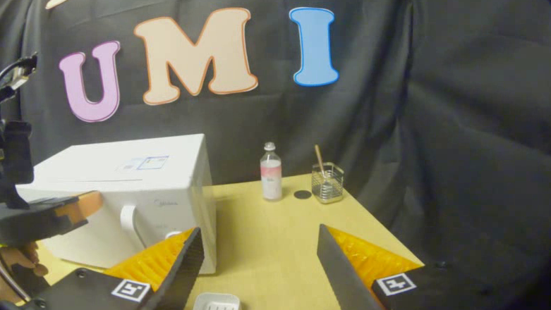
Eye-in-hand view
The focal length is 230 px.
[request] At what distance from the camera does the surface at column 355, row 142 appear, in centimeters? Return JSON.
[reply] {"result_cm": 82.0}
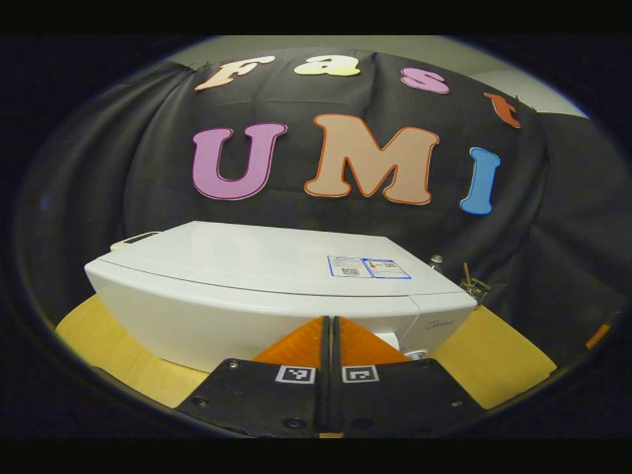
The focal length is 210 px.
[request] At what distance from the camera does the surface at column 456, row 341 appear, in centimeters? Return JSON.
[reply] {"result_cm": 33.1}
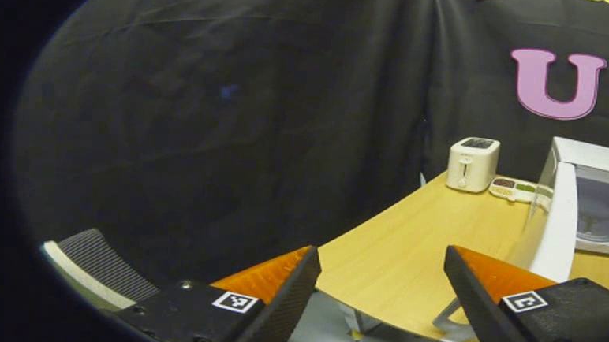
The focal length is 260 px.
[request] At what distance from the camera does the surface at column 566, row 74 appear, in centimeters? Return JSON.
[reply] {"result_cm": 36.8}
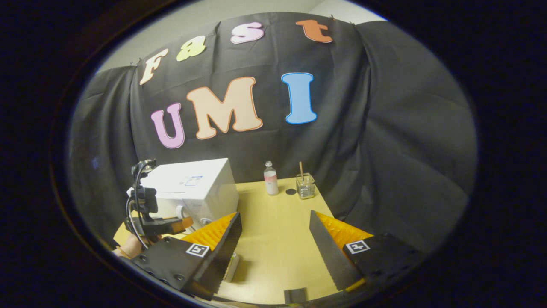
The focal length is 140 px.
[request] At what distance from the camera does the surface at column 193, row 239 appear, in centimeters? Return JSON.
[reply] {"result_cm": 7.7}
